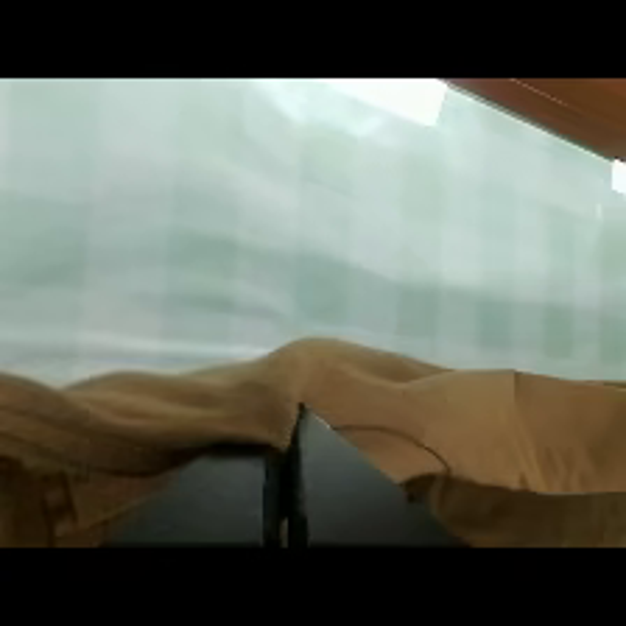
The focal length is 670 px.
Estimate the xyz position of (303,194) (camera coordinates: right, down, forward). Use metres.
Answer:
(0.006, -0.073, 0.380)

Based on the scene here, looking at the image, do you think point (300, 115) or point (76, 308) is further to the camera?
point (300, 115)

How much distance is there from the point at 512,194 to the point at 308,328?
8.41 inches

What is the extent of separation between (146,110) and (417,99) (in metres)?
0.194

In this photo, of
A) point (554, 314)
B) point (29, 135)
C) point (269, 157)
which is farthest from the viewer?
point (554, 314)

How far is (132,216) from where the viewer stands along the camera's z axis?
0.320 m

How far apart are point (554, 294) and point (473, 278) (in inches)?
3.68

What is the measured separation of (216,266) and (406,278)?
0.444ft

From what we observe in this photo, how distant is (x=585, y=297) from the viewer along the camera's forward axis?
1.757ft

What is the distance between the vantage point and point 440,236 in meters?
0.442

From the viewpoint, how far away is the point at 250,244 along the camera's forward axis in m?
0.357

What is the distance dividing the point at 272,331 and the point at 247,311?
0.019 m

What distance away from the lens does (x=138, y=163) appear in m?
0.324

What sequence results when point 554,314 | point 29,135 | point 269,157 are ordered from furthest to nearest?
point 554,314, point 269,157, point 29,135

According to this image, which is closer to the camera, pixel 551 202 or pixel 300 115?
pixel 300 115

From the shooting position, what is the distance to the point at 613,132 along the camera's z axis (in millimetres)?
554

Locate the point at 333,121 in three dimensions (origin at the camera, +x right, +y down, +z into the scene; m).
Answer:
(0.025, -0.120, 0.397)

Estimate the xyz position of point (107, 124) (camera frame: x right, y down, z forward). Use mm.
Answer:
(-87, -94, 316)

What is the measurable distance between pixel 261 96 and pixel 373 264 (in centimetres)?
11.7

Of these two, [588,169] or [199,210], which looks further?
[588,169]

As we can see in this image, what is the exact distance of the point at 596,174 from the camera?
0.556 m

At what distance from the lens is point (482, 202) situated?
0.470 metres

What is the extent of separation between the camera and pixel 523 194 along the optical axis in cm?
49.8
